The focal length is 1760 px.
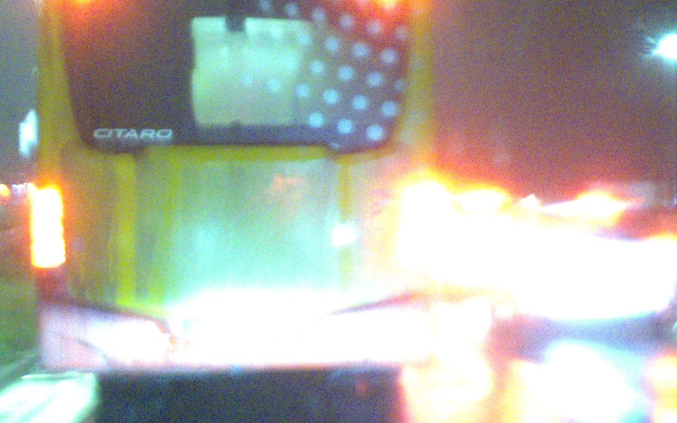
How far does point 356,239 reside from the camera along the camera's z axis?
424 inches

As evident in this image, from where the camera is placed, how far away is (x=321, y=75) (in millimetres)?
10723

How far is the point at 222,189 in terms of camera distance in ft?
35.2

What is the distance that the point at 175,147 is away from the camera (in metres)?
10.8

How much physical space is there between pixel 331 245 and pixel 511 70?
158ft

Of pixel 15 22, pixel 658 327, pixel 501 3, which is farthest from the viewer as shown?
pixel 501 3

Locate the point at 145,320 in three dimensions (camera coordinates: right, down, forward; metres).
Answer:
(-1.17, 0.66, 10.73)

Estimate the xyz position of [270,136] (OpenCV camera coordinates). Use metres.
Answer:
(-0.41, -0.45, 10.75)

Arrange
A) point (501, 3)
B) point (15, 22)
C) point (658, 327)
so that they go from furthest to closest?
1. point (501, 3)
2. point (658, 327)
3. point (15, 22)

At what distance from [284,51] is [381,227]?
121 centimetres

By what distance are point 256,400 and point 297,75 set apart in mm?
1979

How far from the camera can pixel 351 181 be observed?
10.8 metres

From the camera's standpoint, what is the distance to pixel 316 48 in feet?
35.3

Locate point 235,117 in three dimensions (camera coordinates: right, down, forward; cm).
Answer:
(-63, -57, 1075)

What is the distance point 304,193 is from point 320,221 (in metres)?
0.19

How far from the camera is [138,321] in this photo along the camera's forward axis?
10.7 m

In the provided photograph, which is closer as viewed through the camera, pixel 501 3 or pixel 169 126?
pixel 169 126

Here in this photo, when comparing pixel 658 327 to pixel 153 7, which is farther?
pixel 658 327

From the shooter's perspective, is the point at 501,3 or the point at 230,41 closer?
the point at 230,41

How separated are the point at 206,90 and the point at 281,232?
0.97m

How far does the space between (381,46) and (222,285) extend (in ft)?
5.72

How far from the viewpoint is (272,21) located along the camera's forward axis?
1072 centimetres

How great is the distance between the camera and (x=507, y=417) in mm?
11883
